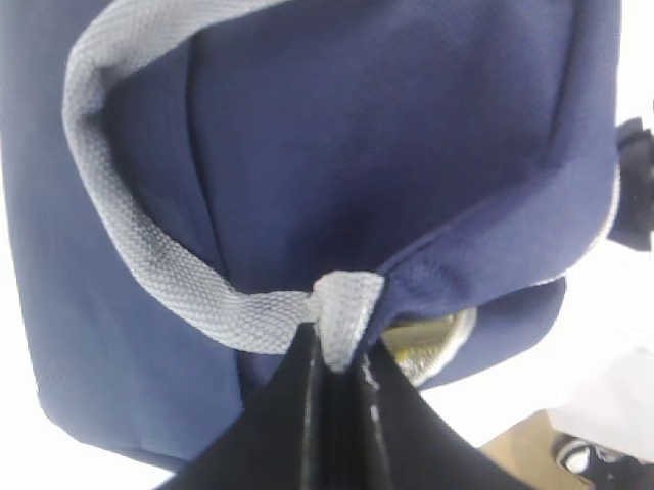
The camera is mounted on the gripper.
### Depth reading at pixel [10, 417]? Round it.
23 centimetres

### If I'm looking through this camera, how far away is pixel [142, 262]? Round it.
14 centimetres

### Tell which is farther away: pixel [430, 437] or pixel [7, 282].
pixel [7, 282]

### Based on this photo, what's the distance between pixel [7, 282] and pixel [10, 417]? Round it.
6 centimetres

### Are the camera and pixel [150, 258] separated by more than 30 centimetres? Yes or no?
no

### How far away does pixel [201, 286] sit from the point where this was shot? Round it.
14 centimetres

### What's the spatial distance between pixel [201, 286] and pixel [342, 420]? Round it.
6 centimetres

